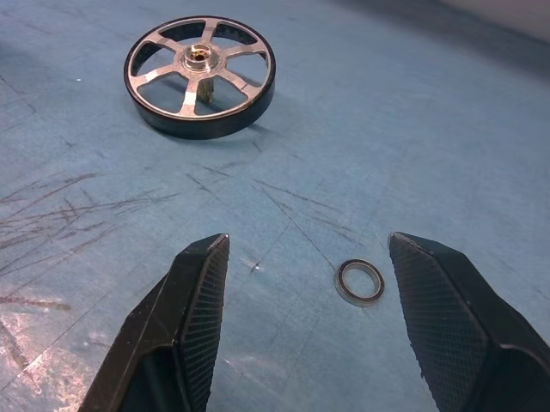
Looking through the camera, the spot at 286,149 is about 7.6 inches away.
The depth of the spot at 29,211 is 5.5 inches.
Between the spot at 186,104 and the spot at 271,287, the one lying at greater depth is the spot at 186,104.
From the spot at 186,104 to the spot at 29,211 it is 3.4 inches.
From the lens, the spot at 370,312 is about 5.4 inches away.
